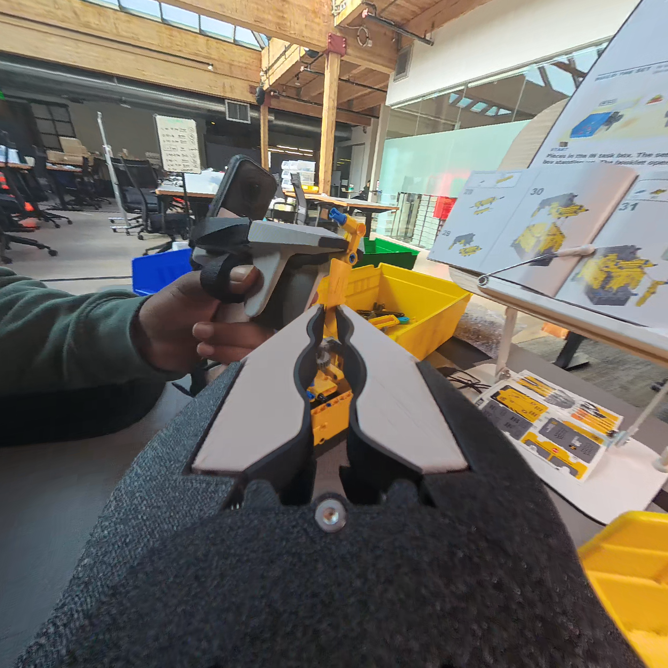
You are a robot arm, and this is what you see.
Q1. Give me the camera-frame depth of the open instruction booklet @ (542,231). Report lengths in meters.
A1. 0.289 meters

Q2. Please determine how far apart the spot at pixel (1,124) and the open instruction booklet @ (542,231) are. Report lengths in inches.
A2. 294.5 inches

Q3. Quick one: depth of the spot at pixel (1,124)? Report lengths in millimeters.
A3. 4379 millimeters

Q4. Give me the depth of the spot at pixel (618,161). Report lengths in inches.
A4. 10.6 inches

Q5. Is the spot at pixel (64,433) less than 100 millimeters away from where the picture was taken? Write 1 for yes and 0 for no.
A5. 0

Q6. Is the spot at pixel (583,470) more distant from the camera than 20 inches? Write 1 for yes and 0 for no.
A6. 0

